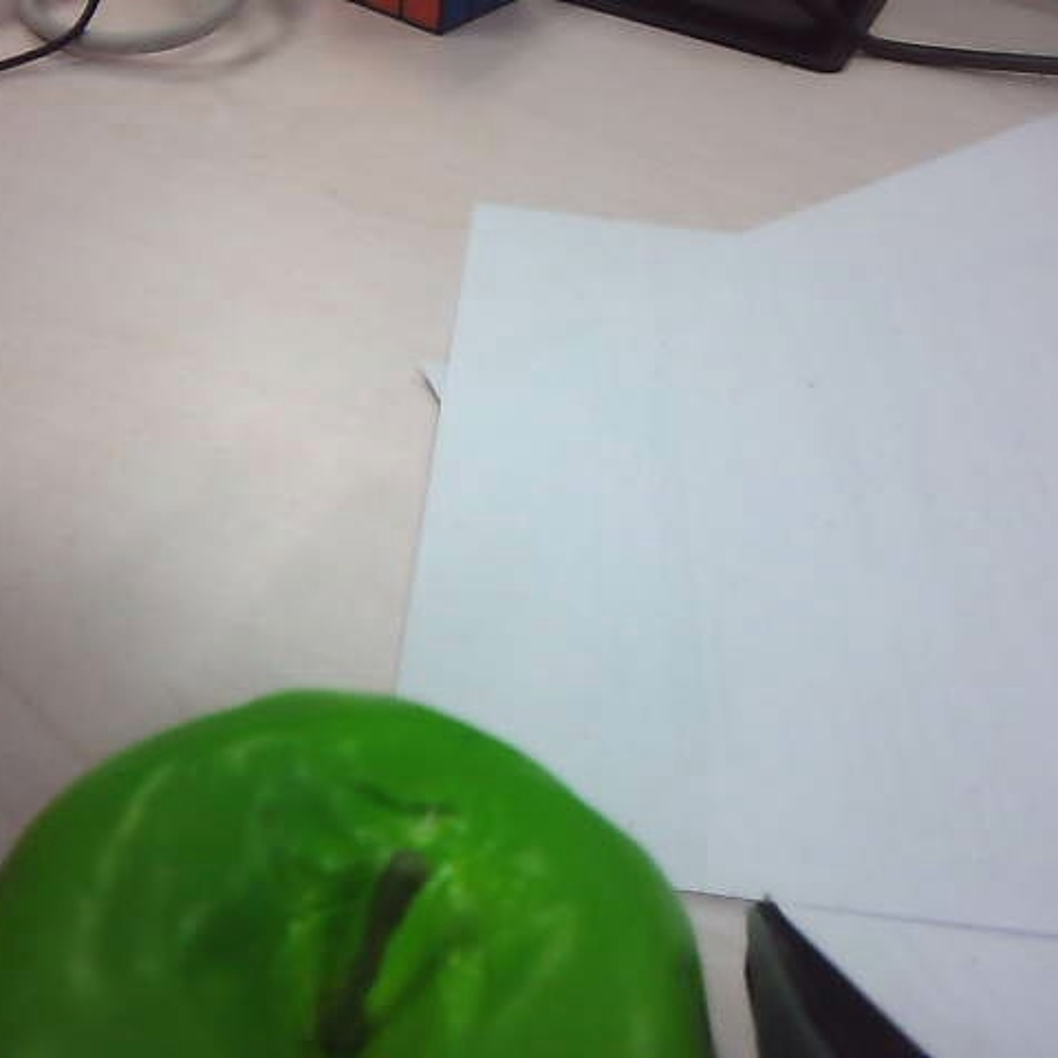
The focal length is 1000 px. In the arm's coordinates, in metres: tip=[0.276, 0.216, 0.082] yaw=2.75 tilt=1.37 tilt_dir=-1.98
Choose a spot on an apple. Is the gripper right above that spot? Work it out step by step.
Apple: pixel (316, 882)
Going straight down, the gripper lands at: (344, 916)
Gap right in the picture ≈ -0.002 m
Gap up in the picture ≈ -0.002 m
Picture right, in the arm's axes = (cos(yaw), sin(yaw)) = (cos(2.75), sin(2.75)) = (-0.924, 0.382)
Picture up, in the arm's axes = (-sin(yaw), cos(yaw)) = (-0.382, -0.924)
Move = gap right × picture right + gap up × picture up = -0.002 × (-0.924, 0.382) + (-0.002) × (-0.382, -0.924) = (0.003, 0.001) m
Goal = tip + move = (0.276, 0.216) + (0.003, 0.001) = (0.279, 0.217) m
Length of the move = √(0.003² + 0.001²) = 0.003 m
Lined up (within 0.02 m)? 0.003 < 0.02, so yes
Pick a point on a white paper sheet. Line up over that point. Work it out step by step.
White paper sheet: pixel (801, 552)
Going straight down, the gripper lands at: (344, 916)
Gap right in the picture ≈ 0.087 m
Gap up in the picture ≈ 0.108 m
Picture right, in the arm's axes = (cos(yaw), sin(yaw)) = (cos(2.75), sin(2.75)) = (-0.924, 0.382)
Picture up, in the arm's axes = (-sin(yaw), cos(yaw)) = (-0.382, -0.924)
Move = gap right × picture right + gap up × picture up = 0.087 × (-0.924, 0.382) + 0.108 × (-0.382, -0.924) = (-0.122, -0.067) m
Goal = tip + move = (0.276, 0.216) + (-0.122, -0.067) = (0.154, 0.149) m
Length of the move = √((-0.122)² + (-0.067)²) = 0.139 m
Lined up to begin with (within 0.02 m)? 0.139 ≥ 0.02, so no
